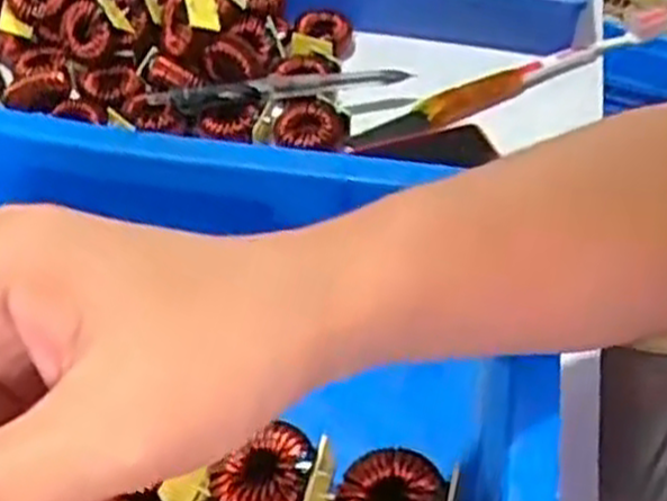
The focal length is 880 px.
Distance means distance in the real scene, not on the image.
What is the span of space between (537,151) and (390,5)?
0.930 ft

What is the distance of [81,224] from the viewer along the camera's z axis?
198 millimetres

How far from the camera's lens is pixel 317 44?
520 millimetres

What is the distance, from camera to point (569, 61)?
53.3cm

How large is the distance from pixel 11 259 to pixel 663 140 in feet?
0.727

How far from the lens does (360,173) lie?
34.3cm

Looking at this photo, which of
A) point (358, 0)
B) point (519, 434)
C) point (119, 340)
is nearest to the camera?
point (119, 340)

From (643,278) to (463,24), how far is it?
28.4cm

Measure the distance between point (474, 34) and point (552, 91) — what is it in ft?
0.197

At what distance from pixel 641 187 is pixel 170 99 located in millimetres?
269

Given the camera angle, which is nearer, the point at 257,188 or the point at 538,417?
the point at 538,417

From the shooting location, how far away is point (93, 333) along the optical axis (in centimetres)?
18.5

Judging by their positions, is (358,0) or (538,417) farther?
(358,0)

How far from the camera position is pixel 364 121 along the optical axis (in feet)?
1.627

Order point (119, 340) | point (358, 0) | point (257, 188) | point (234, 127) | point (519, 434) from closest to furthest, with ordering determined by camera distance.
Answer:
point (119, 340) → point (519, 434) → point (257, 188) → point (234, 127) → point (358, 0)

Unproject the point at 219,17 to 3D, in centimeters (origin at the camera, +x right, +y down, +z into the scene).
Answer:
(-6.4, -13.2, 49.1)

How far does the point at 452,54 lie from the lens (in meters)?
0.563

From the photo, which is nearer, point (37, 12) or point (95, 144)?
point (95, 144)

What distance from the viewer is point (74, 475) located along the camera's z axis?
0.576 ft

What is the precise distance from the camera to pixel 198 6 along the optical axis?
1.566 feet

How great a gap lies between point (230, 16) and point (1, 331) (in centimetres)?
34.5

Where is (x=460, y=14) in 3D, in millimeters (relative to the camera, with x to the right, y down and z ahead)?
(78, -144, 528)

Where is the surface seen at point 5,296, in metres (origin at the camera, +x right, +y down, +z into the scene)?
(-0.068, 0.009, 0.184)
